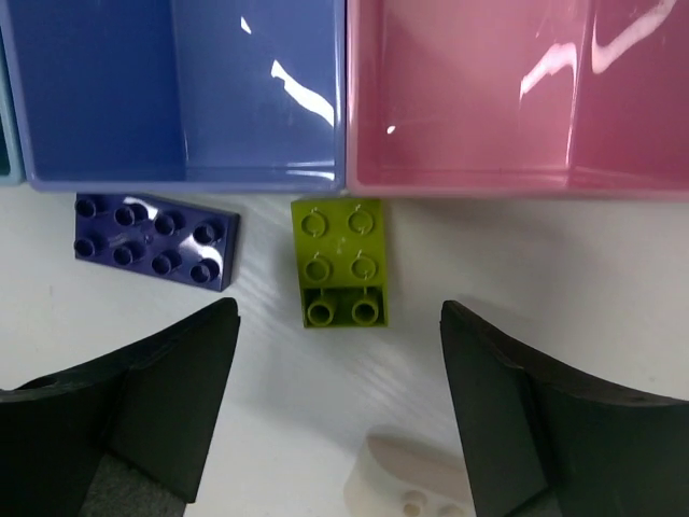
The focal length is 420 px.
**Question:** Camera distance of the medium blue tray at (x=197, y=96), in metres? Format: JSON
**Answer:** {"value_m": 0.155}

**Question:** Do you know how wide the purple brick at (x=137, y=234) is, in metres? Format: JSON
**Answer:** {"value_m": 0.031}

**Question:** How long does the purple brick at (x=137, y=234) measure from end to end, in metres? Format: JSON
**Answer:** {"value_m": 0.064}

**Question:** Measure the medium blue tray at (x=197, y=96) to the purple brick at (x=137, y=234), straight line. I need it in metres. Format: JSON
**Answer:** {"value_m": 0.058}

